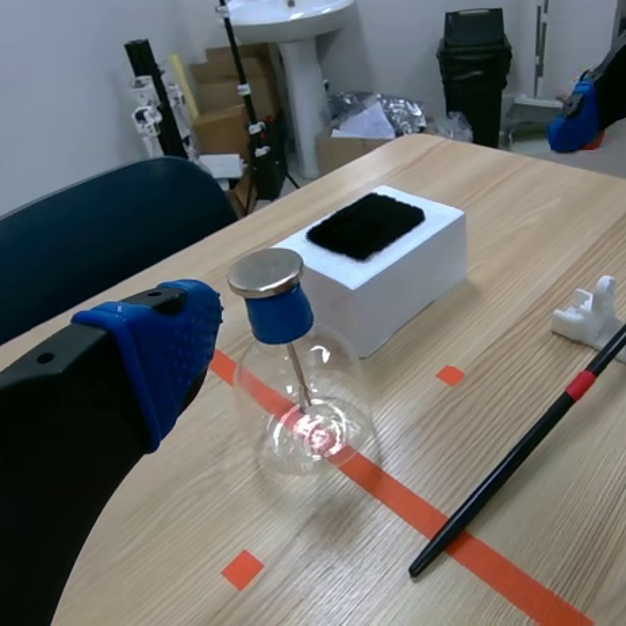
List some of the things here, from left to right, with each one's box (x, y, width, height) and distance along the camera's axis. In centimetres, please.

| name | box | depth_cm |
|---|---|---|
| white plastic holder | [131, 105, 33, 53] | 176.1 |
| white plastic holder | [131, 76, 29, 32] | 176.7 |
| cardboard box | [191, 45, 90, 74] | 249.7 |
| cardboard box | [193, 105, 57, 56] | 222.4 |
| cardboard box | [226, 172, 24, 46] | 218.1 |
| clear glass flask | [227, 247, 146, 228] | 34.7 |
| white foam block | [277, 187, 189, 170] | 45.5 |
| cardboard box | [316, 127, 76, 49] | 250.6 |
| black trash bin | [437, 9, 75, 138] | 238.9 |

